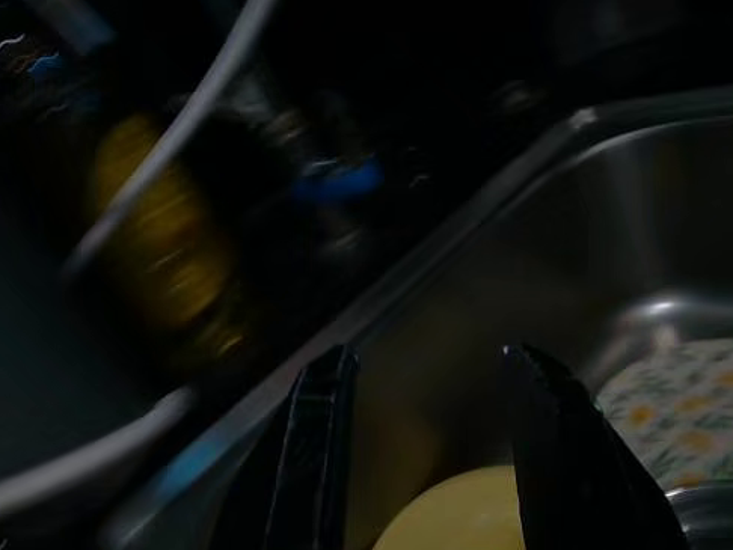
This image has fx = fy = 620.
If you measured from the camera, would the point at (558, 139) or the point at (24, 318) be closer?

the point at (24, 318)

Which is closest to the camera between the point at (539, 107) and the point at (103, 189)?

the point at (103, 189)

So which is further, the point at (732, 362) or the point at (340, 433)?

the point at (732, 362)

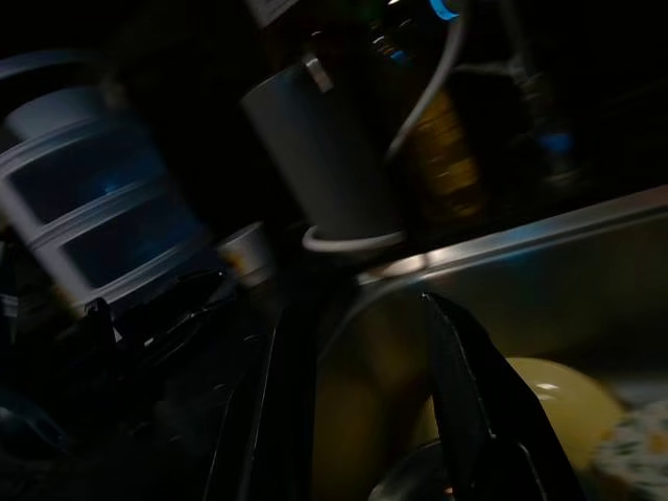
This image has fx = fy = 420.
If you measured from the camera, would the point at (38, 230) or the point at (450, 266) be closer?

the point at (450, 266)

Which is closest to the camera between the point at (428, 225) and the point at (561, 163)?

the point at (561, 163)

So which is further, the point at (630, 451) or the point at (381, 243)?

the point at (381, 243)

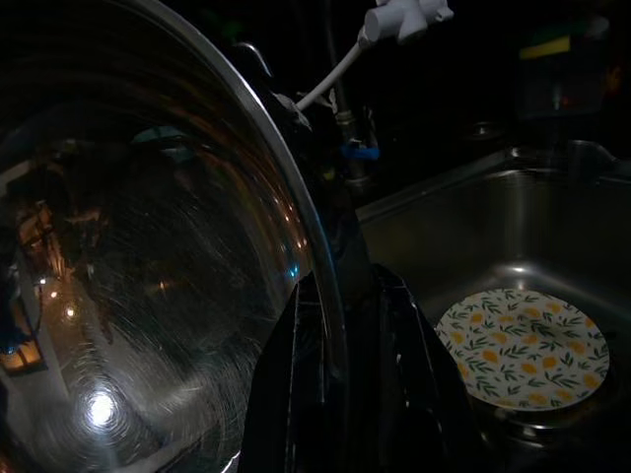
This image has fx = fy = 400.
If you measured from the camera, would the point at (56, 336) or the point at (279, 436) be closer?

the point at (279, 436)

Which is closest to the camera between the point at (593, 371) and the point at (507, 163)?

the point at (593, 371)

So which is further, the point at (36, 408) or the point at (176, 40)?

the point at (36, 408)

